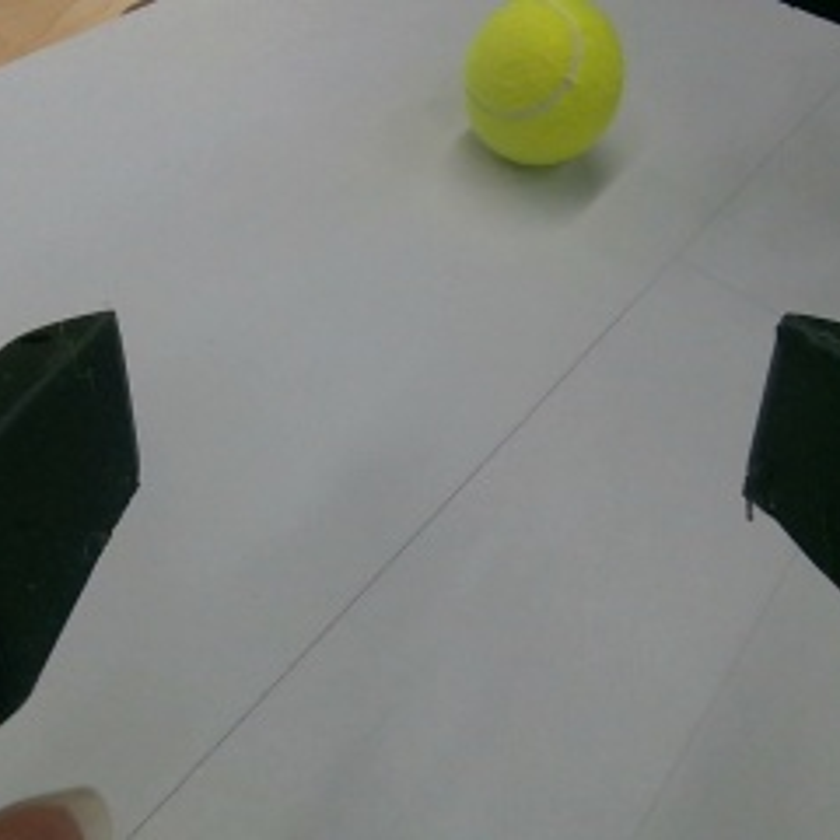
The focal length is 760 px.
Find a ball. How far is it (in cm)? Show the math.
Location: (544, 82)
Endpoints: (463, 84), (621, 84)
Apparent size = 621 - 463 = 158 px
Real size ≈ 6.2 cm
Depth = focal length · real size / apparent size = 760 · 6.2 / 158 = 29.8 cm
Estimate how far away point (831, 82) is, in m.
0.400
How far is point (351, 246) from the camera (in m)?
0.299
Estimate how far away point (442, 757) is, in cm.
19.1
